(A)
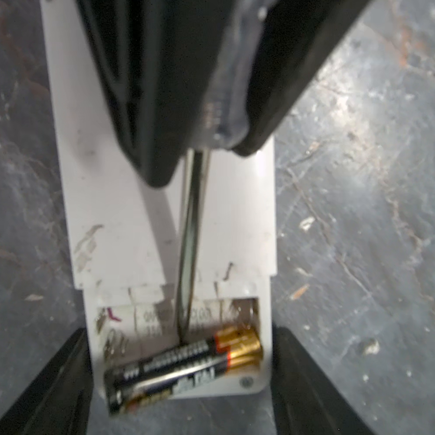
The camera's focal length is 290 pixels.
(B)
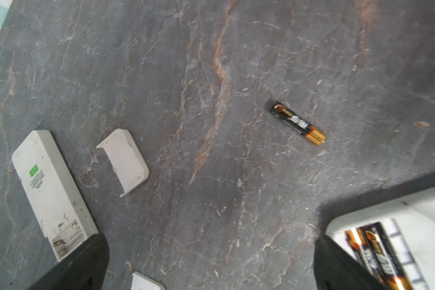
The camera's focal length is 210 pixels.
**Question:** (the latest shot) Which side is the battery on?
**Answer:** Right

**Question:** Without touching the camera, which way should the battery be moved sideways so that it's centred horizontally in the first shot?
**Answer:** Right

